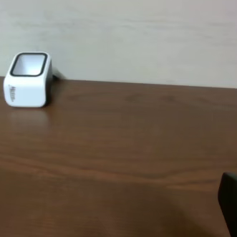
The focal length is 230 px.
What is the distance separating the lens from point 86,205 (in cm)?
29.1

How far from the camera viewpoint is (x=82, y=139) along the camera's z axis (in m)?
0.405

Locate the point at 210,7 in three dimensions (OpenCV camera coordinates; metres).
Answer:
(0.199, -0.241, 0.519)

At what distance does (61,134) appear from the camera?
41.5cm

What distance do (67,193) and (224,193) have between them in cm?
24.6

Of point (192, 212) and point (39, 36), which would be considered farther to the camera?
point (39, 36)

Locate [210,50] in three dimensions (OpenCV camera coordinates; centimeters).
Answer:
(21.5, -16.1, 57.0)

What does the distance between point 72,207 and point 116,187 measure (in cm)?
6.6

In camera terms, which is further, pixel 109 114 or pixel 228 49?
pixel 228 49

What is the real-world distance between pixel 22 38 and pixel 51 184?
395 millimetres

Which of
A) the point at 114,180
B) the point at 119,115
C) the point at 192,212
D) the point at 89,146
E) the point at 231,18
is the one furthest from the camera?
the point at 231,18

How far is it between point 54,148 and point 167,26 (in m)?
0.374

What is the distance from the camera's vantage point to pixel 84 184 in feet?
1.046

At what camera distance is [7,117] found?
449 mm

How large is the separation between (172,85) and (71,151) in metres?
0.359

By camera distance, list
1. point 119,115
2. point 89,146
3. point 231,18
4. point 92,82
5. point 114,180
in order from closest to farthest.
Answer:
point 114,180 < point 89,146 < point 119,115 < point 231,18 < point 92,82

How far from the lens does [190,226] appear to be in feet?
0.908

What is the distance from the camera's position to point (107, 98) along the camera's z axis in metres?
0.547

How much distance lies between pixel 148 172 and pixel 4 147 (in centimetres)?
23.7

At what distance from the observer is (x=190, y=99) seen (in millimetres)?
564

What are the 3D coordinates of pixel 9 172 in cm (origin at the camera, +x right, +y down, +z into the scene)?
(-16.1, 8.0, 32.6)

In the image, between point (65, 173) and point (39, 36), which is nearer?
point (65, 173)

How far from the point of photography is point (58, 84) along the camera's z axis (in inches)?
23.77
